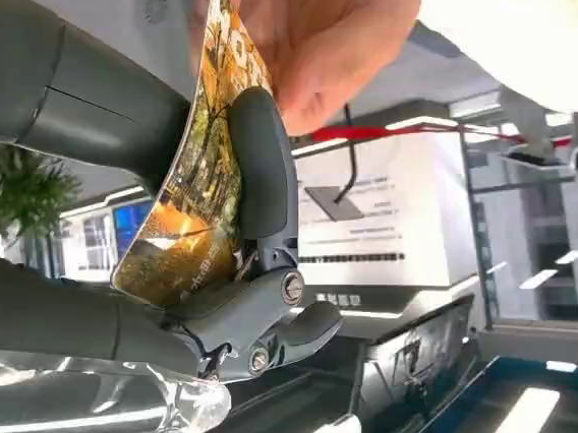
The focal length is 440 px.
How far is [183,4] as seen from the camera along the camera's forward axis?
1117 millimetres

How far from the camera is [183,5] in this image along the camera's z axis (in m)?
1.117

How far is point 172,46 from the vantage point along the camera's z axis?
1.149 meters

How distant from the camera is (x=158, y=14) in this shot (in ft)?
3.789

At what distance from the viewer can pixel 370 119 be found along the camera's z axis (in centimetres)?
472.6
